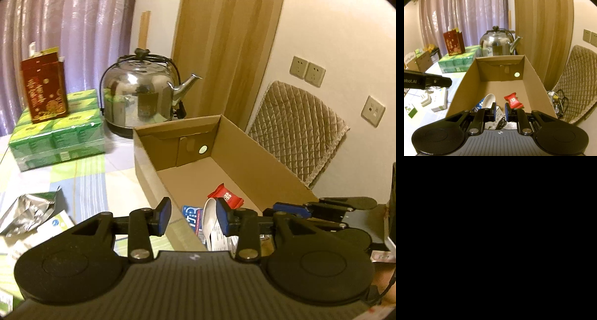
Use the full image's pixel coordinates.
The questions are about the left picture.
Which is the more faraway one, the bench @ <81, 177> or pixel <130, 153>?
pixel <130, 153>
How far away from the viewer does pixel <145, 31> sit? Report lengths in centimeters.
75.0 cm
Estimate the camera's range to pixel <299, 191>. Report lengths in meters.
0.288 m
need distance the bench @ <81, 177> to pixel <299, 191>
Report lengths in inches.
17.7 in
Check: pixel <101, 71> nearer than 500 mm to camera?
no
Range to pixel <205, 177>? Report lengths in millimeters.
445 mm
